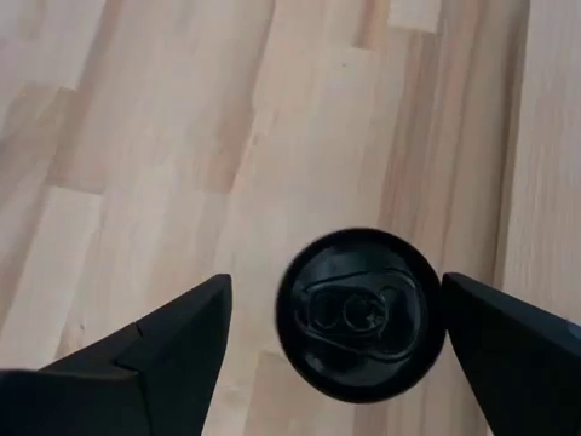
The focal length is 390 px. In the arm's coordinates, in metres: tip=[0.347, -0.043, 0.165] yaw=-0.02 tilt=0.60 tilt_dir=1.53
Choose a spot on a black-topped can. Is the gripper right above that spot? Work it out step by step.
Black-topped can: pixel (361, 311)
Spot straight below the gripper: (338, 288)
Error right in the picture ≈ 0.007 m
Error up in the picture ≈ -0.007 m
Picture right, in the arm's axes = (cos(yaw), sin(yaw)) = (cos(-0.02), sin(-0.02)) = (1.000, -0.020)
Picture up, in the arm's axes = (-sin(yaw), cos(yaw)) = (0.020, 1.000)
Move = error right * picture right + error up * picture up = 0.007 * (1.000, -0.020) + (-0.007) * (0.020, 1.000) = (0.007, -0.007) m
Goal = tip + move = (0.347, -0.043) + (0.007, -0.007) = (0.354, -0.050) m
Distance to move = sqrt(0.007^2 + (-0.007)^2) = 0.010 m
Lined up (within 0.02 m)? 0.010 < 0.02, so yes
